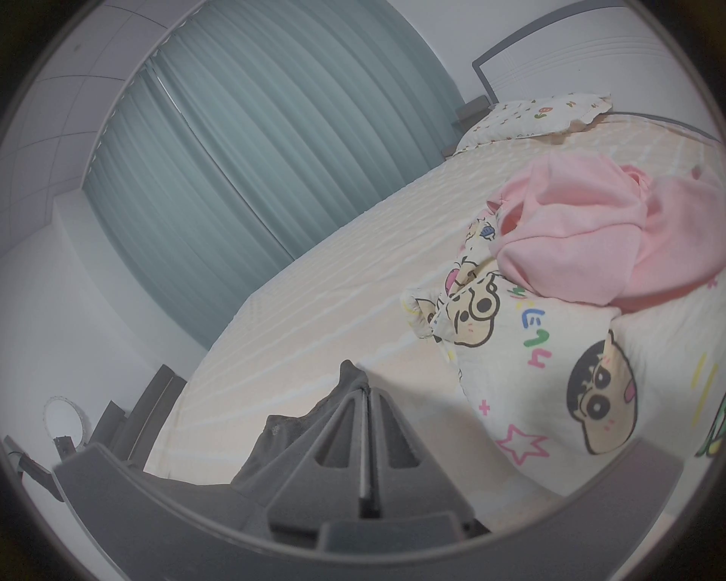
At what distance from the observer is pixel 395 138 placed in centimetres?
109.4

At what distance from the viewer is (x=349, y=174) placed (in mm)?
1189

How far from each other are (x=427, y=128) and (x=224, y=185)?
58.63 inches

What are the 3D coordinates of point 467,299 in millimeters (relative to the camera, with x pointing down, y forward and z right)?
(5, 105, 60)

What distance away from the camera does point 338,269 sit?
0.502m

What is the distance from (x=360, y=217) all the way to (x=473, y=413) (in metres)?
0.952

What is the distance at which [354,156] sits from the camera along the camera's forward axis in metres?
1.133

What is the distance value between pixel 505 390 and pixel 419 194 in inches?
27.03

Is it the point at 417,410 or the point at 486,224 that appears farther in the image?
the point at 486,224

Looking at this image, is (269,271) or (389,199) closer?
(389,199)

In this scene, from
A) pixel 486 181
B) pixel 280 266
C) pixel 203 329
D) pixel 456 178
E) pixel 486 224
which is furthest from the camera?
pixel 203 329

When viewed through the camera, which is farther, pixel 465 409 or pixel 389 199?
pixel 389 199

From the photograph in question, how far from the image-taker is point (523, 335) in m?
0.070

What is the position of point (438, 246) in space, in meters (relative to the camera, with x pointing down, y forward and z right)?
(-0.070, 0.298, 0.120)

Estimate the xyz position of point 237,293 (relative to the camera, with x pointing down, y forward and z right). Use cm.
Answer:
(2.5, 158.6, -113.4)

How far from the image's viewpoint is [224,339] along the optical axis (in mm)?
748

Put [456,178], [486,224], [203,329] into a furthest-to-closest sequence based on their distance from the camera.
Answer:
1. [203,329]
2. [456,178]
3. [486,224]

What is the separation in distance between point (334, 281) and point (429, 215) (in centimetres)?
26.9

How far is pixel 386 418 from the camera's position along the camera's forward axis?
6.8 centimetres

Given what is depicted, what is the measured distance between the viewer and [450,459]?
0.096 meters

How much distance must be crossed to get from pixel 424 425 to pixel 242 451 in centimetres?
24.4

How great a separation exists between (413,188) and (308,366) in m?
0.808

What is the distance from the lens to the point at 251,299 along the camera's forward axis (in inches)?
42.34
